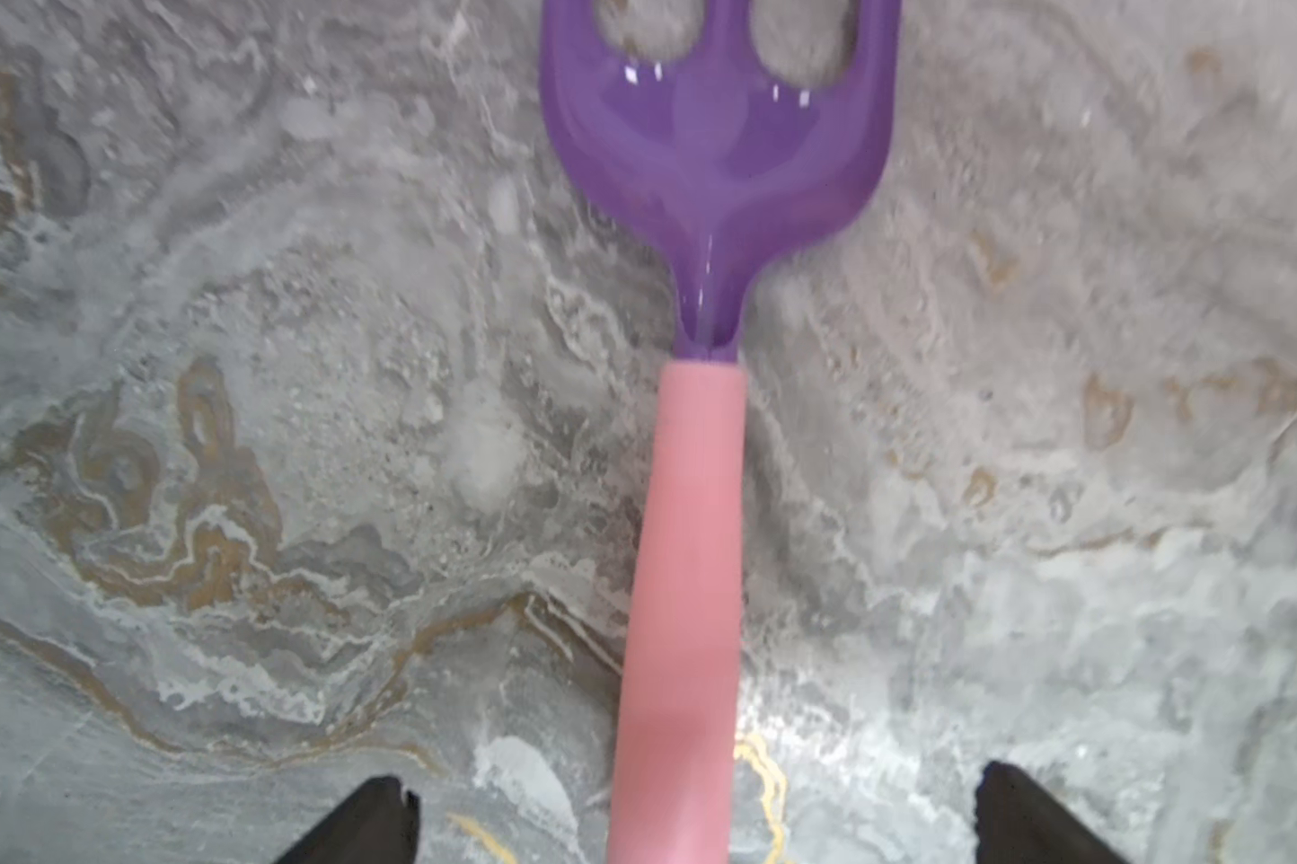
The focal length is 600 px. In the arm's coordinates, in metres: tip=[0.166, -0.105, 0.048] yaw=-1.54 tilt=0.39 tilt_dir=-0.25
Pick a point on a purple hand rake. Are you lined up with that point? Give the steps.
Purple hand rake: at (701, 423)
Going straight down, the gripper lands at: (681, 737)
Offset right in the picture ≈ 0.005 m
Offset up in the picture ≈ 0.054 m
Picture right, in the arm's axes = (cos(yaw), sin(yaw)) = (cos(-1.54), sin(-1.54)) = (0.031, -1.000)
Picture up, in the arm's axes = (-sin(yaw), cos(yaw)) = (1.000, 0.031)
Move = offset right · picture right + offset up · picture up = 0.005 · (0.031, -1.000) + 0.054 · (1.000, 0.031) = (0.054, -0.003) m
Target = tip + move = (0.166, -0.105) + (0.054, -0.003) = (0.220, -0.108) m
Distance to move = √(0.054² + (-0.003)²) = 0.054 m
Lined up (within 0.02 m)? 0.054 ≥ 0.02, so no
